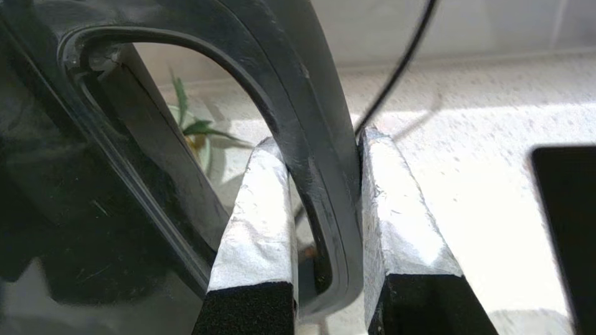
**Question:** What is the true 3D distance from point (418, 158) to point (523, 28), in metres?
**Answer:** approx. 0.139 metres

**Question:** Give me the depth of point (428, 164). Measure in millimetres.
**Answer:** approx. 352 millimetres

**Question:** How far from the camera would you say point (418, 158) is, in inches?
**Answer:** approx. 14.1 inches

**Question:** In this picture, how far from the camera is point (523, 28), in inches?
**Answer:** approx. 13.7 inches

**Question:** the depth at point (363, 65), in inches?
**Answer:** approx. 15.2 inches

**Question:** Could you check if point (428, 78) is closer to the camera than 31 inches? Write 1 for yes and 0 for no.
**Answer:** 1

